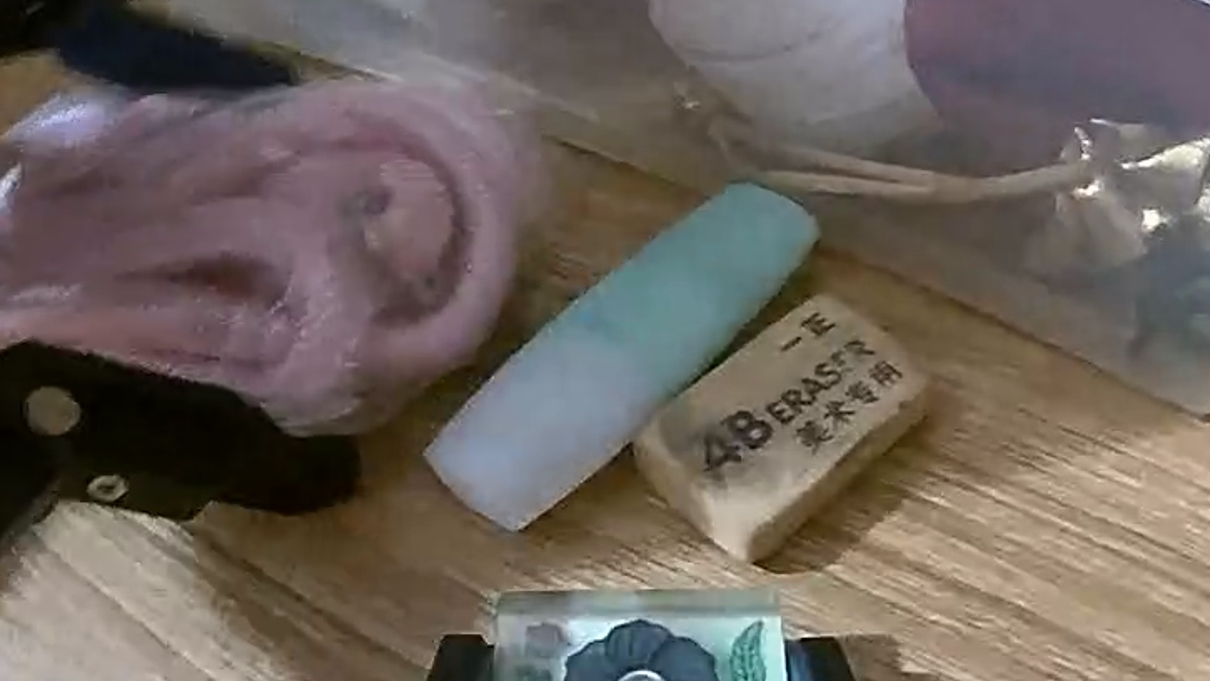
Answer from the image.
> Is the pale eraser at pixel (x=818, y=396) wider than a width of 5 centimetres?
No.
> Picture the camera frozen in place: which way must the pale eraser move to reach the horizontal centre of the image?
left
